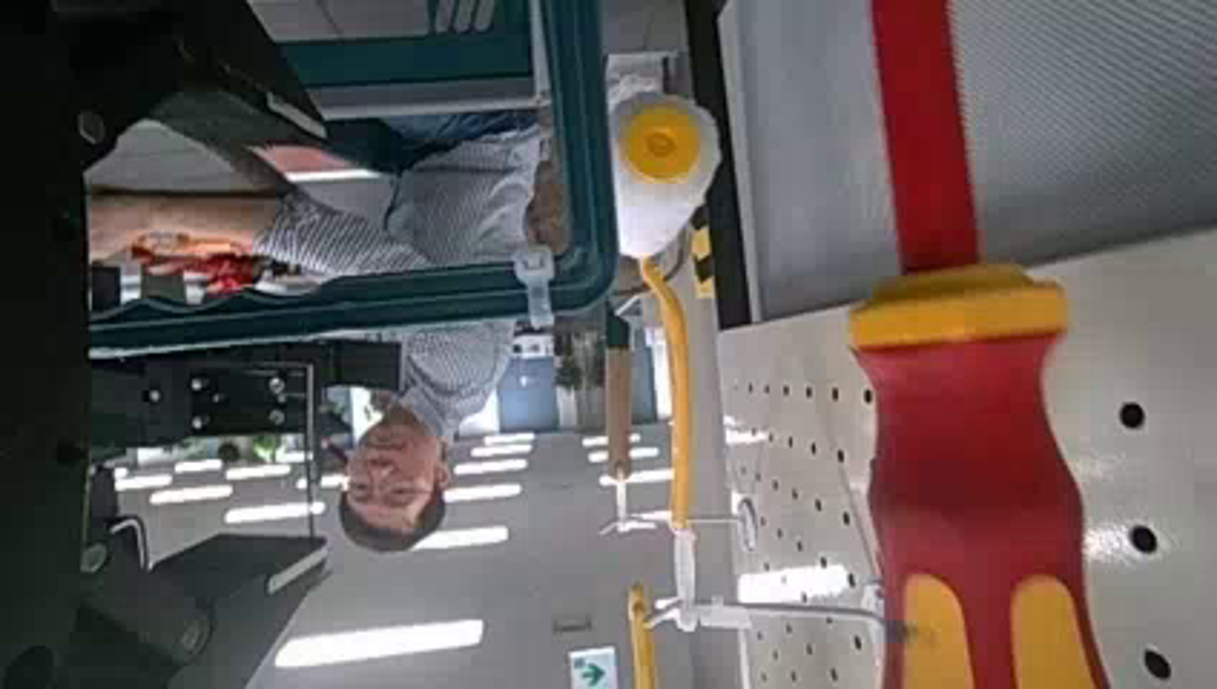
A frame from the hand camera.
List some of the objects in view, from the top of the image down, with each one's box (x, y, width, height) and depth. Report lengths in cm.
- red and yellow screwdriver: [850, 0, 258, 689]; 6.8 cm
- white pegboard: [720, 233, 497, 456]; 14.6 cm
- white pegboard hook: [646, 597, 267, 49]; 24.4 cm

